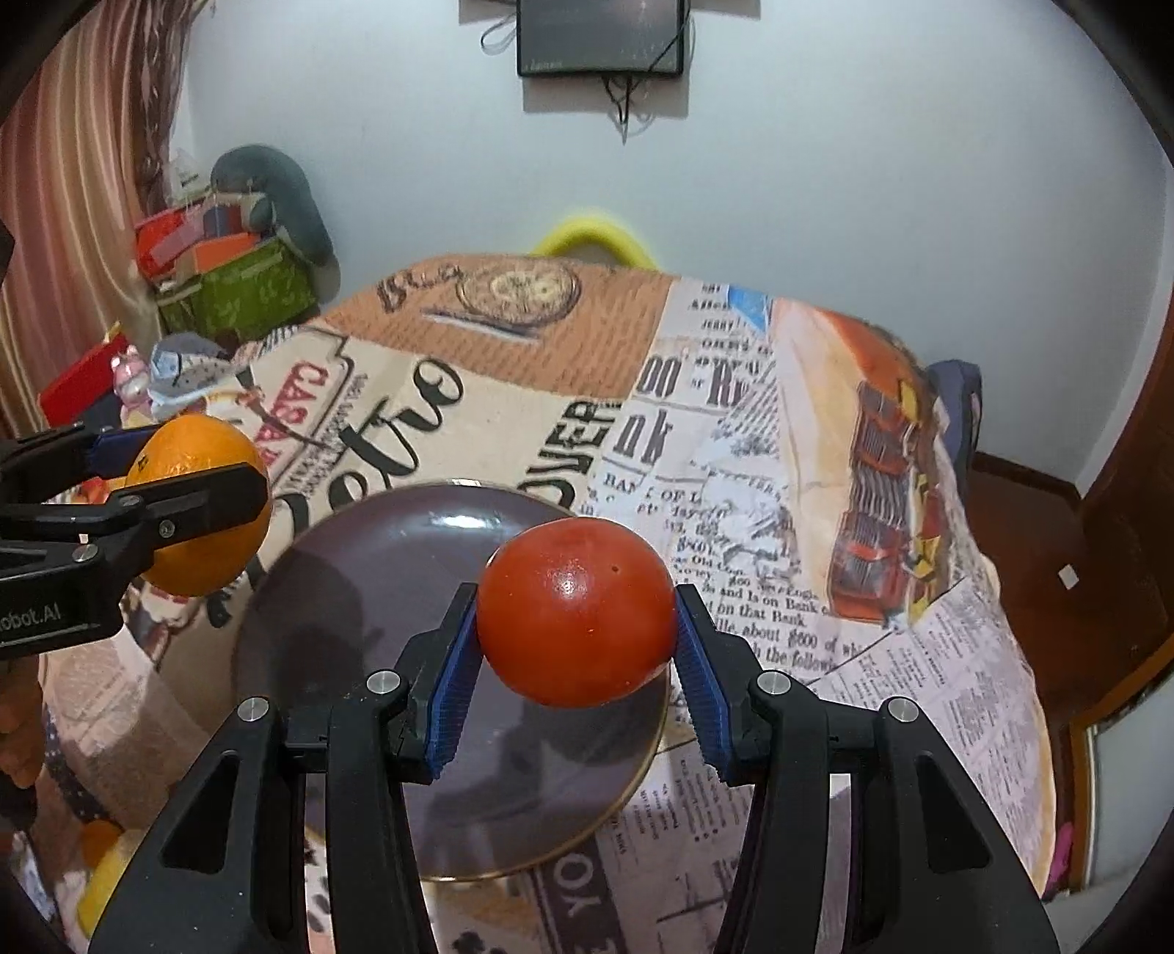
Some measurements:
After turning this image a quarter turn clockwise, is the orange located at (193, 442) above or below the red tomato located at (577, 601)?
Answer: above
In the camera view, does sliding the orange located at (193, 442) away from the red tomato located at (577, 601) mean moving it left or right?
Answer: left
Suppose the photo is turned upside down. Does the red tomato located at (577, 601) end up nearer the bottom than the orange located at (193, 442)?
Answer: no
